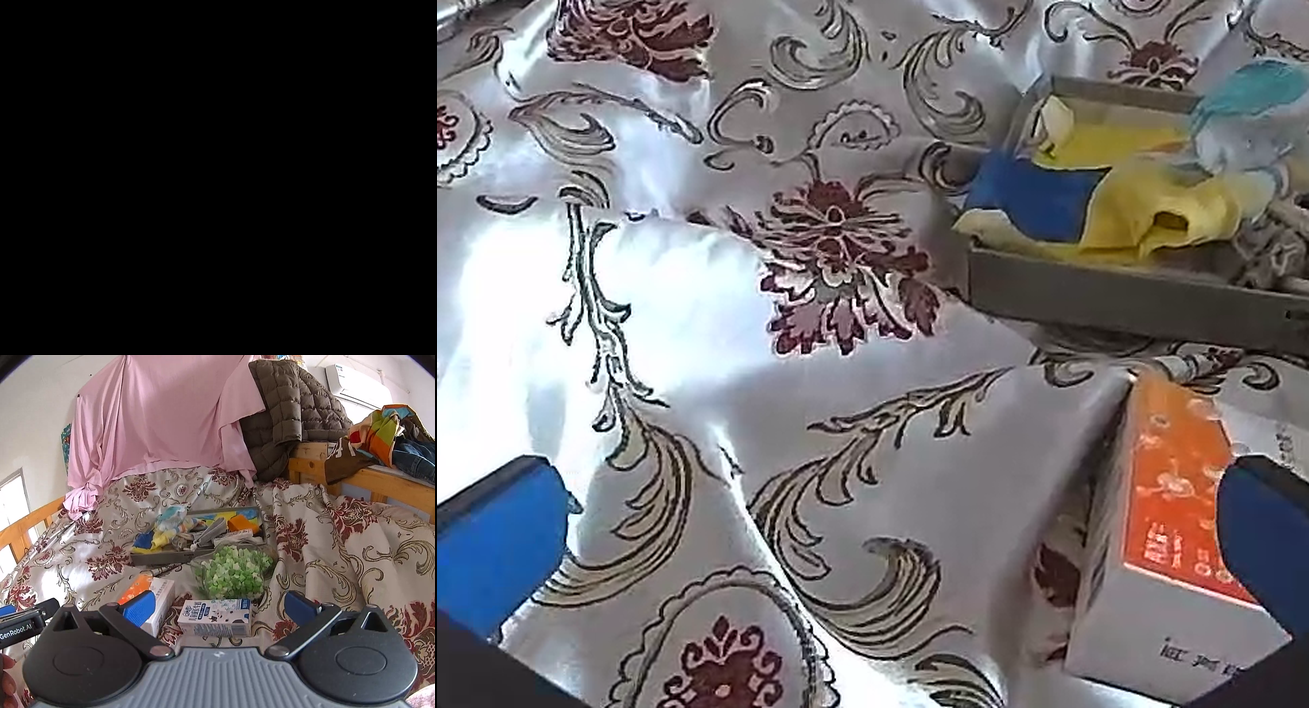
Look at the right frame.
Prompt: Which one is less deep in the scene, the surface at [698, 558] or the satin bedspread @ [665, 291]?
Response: surface at [698, 558]

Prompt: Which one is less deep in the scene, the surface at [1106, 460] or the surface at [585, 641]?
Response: surface at [585, 641]

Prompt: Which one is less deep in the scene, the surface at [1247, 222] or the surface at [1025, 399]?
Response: surface at [1025, 399]

